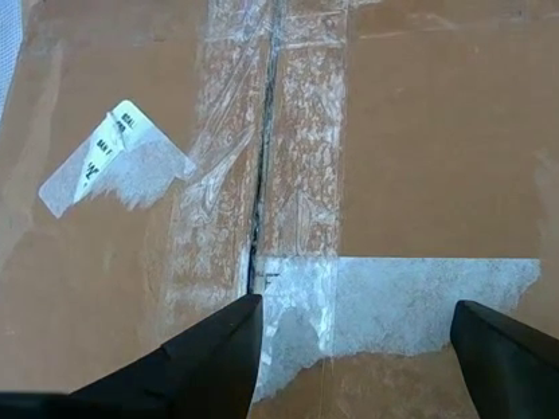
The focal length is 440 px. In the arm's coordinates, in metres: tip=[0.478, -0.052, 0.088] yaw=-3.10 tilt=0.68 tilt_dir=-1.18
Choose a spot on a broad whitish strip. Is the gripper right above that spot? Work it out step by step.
Broad whitish strip: at (403, 308)
Where the gripper would land: (367, 325)
Offset right in the picture ≈ 0.010 m
Offset up in the picture ≈ 0.005 m
Picture right, in the arm's axes = (cos(yaw), sin(yaw)) = (cos(-3.10), sin(-3.10)) = (-0.999, -0.042)
Picture up, in the arm's axes = (-sin(yaw), cos(yaw)) = (0.042, -0.999)
Move = offset right · picture right + offset up · picture up = 0.010 · (-0.999, -0.042) + 0.005 · (0.042, -0.999) = (-0.010, -0.005) m
Goal = tip + move = (0.478, -0.052) + (-0.010, -0.005) = (0.468, -0.057) m
Distance to move = √((-0.010)² + (-0.005)²) = 0.011 m
Lined up (within 0.02 m)? 0.011 < 0.02, so yes
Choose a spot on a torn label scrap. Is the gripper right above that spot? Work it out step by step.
Torn label scrap: at (116, 159)
Where the gripper would land: (367, 325)
Offset right in the picture ≈ -0.076 m
Offset up in the picture ≈ 0.053 m
Picture right, in the arm's axes = (cos(yaw), sin(yaw)) = (cos(-3.10), sin(-3.10)) = (-0.999, -0.042)
Picture up, in the arm's axes = (-sin(yaw), cos(yaw)) = (0.042, -0.999)
Move = offset right · picture right + offset up · picture up = -0.076 · (-0.999, -0.042) + 0.053 · (0.042, -0.999) = (0.078, -0.050) m
Goal = tip + move = (0.478, -0.052) + (0.078, -0.050) = (0.556, -0.102) m
Distance to move = √(0.078² + (-0.050)²) = 0.093 m
Lined up (within 0.02 m)? 0.093 ≥ 0.02, so no
